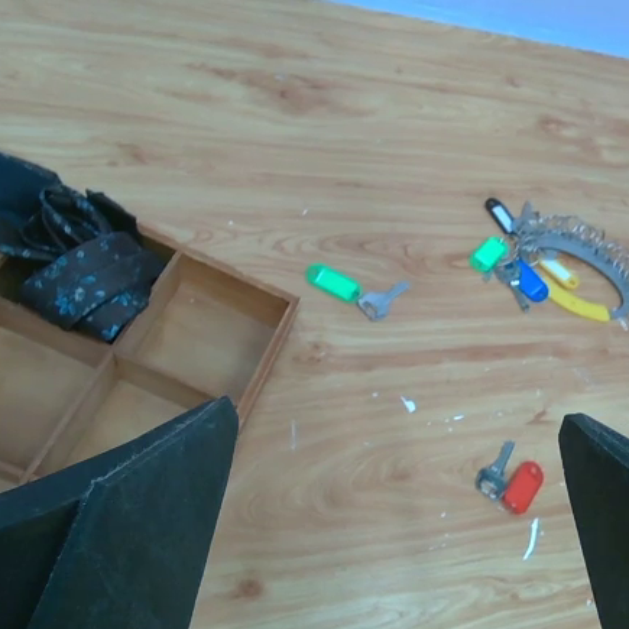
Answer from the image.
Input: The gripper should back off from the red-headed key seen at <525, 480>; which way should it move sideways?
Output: left
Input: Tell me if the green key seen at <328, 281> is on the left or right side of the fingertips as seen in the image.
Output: left
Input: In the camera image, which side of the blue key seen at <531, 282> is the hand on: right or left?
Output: left
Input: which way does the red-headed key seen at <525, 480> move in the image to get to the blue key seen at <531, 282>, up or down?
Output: up
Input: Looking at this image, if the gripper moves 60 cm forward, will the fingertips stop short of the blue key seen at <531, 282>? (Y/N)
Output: N
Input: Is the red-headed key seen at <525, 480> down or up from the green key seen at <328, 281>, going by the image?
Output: down
